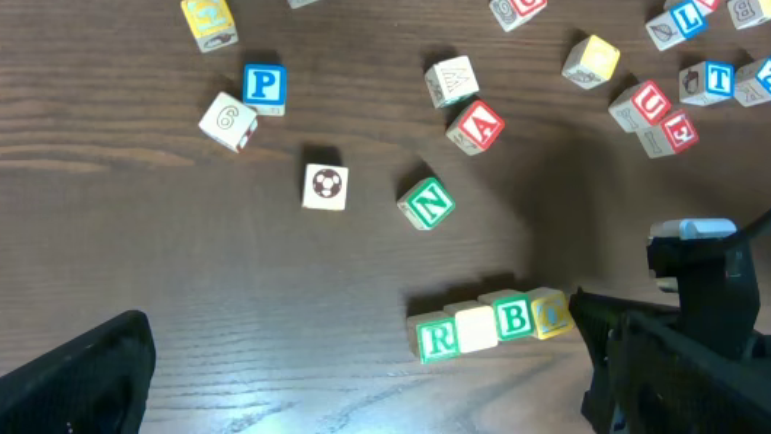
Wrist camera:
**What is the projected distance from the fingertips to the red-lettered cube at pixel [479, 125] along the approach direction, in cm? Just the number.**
27.5

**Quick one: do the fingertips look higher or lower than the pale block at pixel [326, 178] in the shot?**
lower

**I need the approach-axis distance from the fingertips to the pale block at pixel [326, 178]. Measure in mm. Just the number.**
232

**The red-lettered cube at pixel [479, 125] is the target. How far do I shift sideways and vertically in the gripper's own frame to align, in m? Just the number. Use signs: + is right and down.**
0.079, 0.057

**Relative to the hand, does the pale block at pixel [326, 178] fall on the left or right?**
left

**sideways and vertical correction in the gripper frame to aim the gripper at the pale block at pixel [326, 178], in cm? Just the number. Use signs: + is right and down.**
-3.6, 8.1

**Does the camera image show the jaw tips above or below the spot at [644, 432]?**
above

